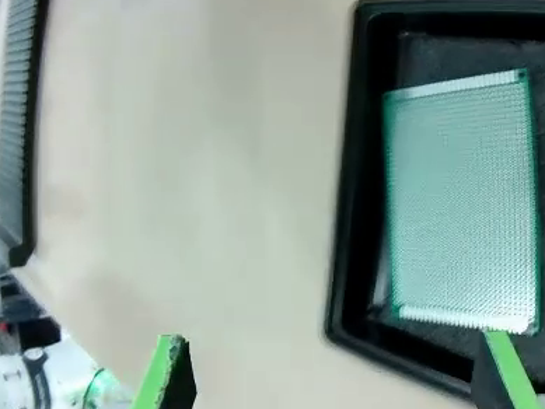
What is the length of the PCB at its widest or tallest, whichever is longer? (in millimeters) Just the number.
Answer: 123
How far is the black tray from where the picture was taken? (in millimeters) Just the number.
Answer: 260
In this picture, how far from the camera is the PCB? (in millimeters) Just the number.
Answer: 238
